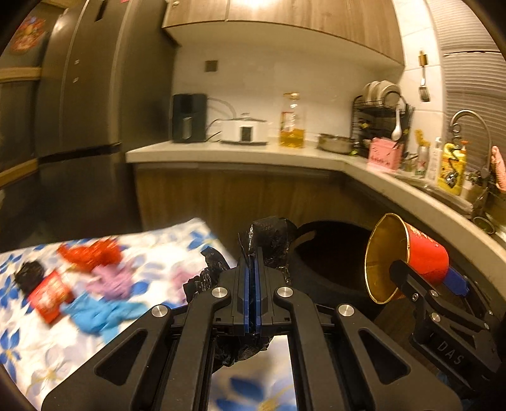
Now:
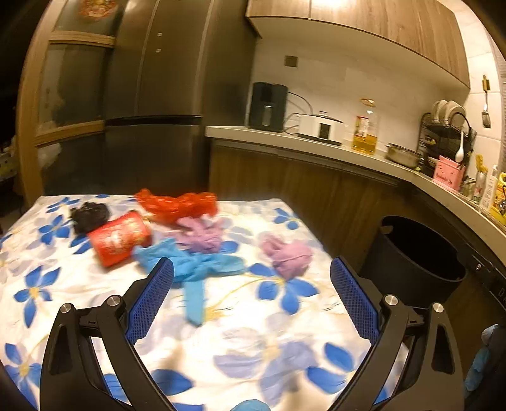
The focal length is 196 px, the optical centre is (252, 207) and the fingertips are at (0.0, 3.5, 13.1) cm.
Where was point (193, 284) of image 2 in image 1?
[109, 331]
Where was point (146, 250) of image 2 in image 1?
[70, 306]
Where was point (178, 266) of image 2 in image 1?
[92, 318]
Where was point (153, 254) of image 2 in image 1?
[74, 309]
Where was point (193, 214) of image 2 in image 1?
[104, 262]
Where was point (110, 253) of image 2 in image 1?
[46, 313]
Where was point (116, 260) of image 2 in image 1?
[53, 317]
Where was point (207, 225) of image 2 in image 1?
[119, 269]
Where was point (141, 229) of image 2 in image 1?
[62, 287]
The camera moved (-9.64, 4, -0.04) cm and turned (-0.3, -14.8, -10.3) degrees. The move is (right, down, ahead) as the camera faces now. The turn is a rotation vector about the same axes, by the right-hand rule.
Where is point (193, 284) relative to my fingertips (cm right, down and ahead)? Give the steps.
Same point in image 1: (109, 331)
Lens distortion: too large to triangulate
Estimated depth ≈ 21.0 cm
Right of the camera ≈ -6.9 cm
Down from the camera ≈ 9.0 cm
From the fingertips = (right, down, depth) − fingertips = (-6.9, 9.0, 21.0) − (0.0, 3.5, 13.1) = (-6.9, 5.5, 7.9) cm
Would the fingertips close on that exact spot? no
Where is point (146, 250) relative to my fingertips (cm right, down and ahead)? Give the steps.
Same point in image 1: (70, 306)
Lens distortion: too large to triangulate
Estimated depth ≈ 20.9 cm
Right of the camera ≈ -12.8 cm
Down from the camera ≈ 5.3 cm
From the fingertips = (right, down, depth) − fingertips = (-12.8, 5.3, 20.9) − (0.0, 3.5, 13.1) = (-12.8, 1.8, 7.8) cm
Would the fingertips close on that exact spot? no
